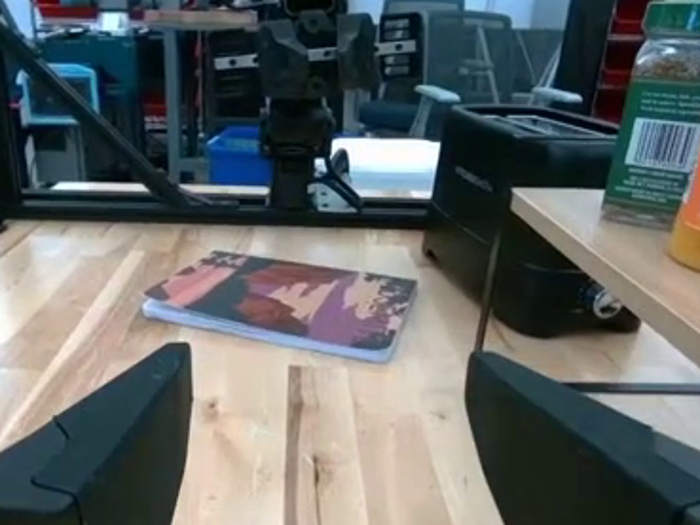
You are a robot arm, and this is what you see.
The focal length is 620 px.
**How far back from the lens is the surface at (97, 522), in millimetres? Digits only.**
60

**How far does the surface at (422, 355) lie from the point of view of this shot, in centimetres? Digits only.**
48.7

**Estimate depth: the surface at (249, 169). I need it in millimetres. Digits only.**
2115

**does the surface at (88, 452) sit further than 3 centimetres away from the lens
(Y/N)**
Y

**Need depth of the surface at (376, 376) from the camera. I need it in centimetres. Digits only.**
45.6

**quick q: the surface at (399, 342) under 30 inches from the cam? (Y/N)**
Y

